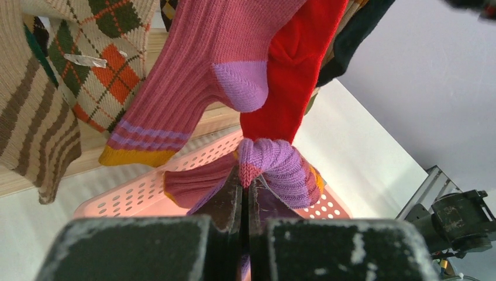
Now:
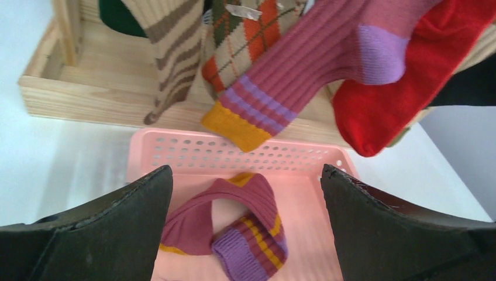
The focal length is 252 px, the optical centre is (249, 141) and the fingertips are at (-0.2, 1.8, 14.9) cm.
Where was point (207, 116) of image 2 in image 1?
[103, 159]
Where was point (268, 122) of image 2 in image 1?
[167, 145]
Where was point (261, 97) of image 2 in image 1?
[149, 133]
